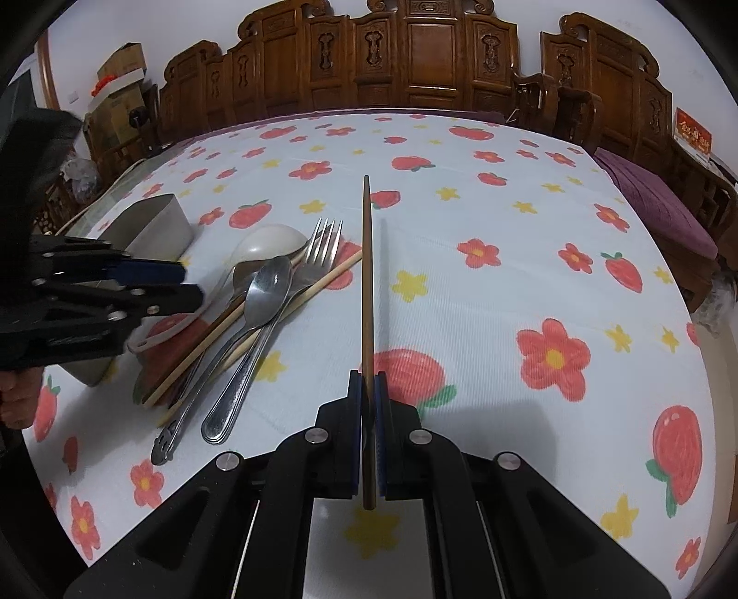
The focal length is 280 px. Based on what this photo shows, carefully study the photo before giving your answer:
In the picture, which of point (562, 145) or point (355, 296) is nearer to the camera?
point (355, 296)

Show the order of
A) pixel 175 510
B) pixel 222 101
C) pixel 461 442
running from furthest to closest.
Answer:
1. pixel 222 101
2. pixel 461 442
3. pixel 175 510

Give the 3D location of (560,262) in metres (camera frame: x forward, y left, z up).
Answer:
(0.193, -0.159, 0.040)

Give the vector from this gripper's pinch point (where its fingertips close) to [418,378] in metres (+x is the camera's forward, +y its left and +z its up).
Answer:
(0.020, -0.027, 0.000)

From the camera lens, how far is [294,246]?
0.723 ft

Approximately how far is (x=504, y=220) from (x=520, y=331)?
0.400 feet

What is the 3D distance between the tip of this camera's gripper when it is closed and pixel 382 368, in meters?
0.027

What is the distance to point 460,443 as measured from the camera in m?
0.124

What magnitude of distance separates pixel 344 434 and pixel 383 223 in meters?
0.193

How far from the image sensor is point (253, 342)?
16.9 cm

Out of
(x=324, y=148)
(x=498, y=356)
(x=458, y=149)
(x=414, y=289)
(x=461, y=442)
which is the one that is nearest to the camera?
(x=461, y=442)

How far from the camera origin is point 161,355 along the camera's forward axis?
17.2cm

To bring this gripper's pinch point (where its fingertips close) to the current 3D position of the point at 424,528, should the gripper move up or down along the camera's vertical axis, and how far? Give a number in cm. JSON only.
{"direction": "down", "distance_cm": 6.4}

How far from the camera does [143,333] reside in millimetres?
187

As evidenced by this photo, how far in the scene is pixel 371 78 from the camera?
2.949 ft

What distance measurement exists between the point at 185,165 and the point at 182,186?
0.161 metres

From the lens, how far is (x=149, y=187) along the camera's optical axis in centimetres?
44.3

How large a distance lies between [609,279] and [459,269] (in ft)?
0.468

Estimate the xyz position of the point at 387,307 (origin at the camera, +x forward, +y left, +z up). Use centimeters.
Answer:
(18.1, -1.3, 0.2)

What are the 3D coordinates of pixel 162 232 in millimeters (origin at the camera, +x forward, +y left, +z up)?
(214, 197, 75)

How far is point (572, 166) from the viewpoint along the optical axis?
32.0cm

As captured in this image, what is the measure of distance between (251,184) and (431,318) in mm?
298

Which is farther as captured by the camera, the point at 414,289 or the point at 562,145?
the point at 562,145

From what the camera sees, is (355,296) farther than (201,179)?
No

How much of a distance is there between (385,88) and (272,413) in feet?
4.111

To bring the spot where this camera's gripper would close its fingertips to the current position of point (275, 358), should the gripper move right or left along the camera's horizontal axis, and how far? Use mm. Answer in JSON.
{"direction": "left", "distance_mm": 57}

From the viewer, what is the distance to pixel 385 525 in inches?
4.06
